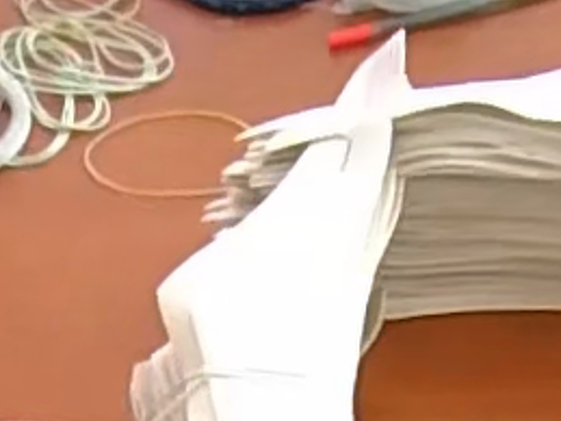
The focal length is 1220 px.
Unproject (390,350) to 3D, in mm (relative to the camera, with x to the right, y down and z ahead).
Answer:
(47, 60, 535)

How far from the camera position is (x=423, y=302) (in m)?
0.55

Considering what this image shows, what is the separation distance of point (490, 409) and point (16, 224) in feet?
0.79

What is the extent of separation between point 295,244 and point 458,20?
298 millimetres

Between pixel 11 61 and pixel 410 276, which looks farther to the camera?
pixel 11 61

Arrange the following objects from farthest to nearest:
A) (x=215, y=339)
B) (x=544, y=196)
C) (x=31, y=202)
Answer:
(x=31, y=202), (x=544, y=196), (x=215, y=339)

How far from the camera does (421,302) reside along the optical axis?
54.5 centimetres

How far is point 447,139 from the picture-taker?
49.8cm

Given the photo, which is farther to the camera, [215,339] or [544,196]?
[544,196]

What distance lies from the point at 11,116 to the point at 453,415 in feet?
0.93

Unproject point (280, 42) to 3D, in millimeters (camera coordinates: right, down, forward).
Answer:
(-1, -94, 694)

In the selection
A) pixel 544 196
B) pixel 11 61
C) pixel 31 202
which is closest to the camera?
pixel 544 196

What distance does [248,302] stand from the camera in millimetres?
427

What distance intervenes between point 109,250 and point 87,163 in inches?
2.59

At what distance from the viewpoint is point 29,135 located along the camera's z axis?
2.097ft

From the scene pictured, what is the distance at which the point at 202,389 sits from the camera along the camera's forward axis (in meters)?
0.41

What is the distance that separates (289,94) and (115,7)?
12.5 centimetres

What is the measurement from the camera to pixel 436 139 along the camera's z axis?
498 mm

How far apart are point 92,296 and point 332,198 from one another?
15.0 cm

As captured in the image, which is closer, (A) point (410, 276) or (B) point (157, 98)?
(A) point (410, 276)

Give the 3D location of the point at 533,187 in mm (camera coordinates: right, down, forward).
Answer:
(101, -9, 513)

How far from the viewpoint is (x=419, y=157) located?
0.50 meters

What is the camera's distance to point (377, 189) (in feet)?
1.54
